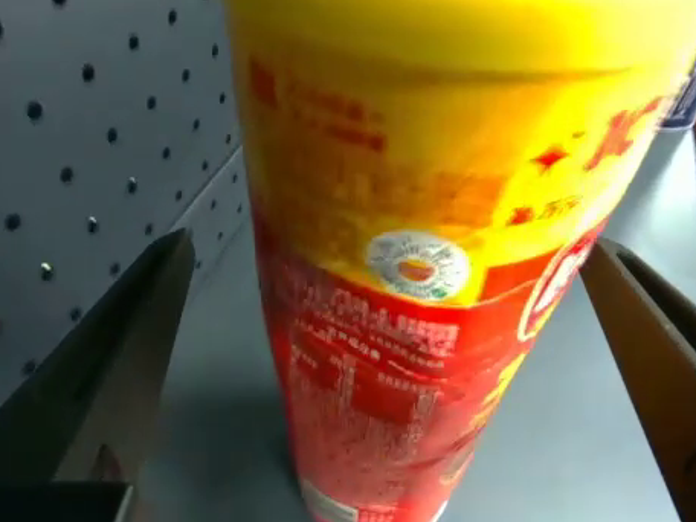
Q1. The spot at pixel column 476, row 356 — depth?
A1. 3.7 inches

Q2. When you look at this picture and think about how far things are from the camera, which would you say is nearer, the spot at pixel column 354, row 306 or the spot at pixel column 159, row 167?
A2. The spot at pixel column 354, row 306

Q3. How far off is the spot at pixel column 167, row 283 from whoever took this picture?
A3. 4.2 inches

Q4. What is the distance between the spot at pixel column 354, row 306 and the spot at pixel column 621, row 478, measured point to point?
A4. 7.6 inches

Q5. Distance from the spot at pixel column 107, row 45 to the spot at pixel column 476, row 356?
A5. 7.3 inches

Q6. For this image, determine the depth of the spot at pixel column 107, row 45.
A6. 7.7 inches

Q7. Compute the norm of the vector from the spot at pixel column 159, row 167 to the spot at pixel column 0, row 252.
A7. 3.5 inches

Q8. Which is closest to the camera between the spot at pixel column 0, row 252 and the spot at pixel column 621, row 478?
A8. The spot at pixel column 0, row 252

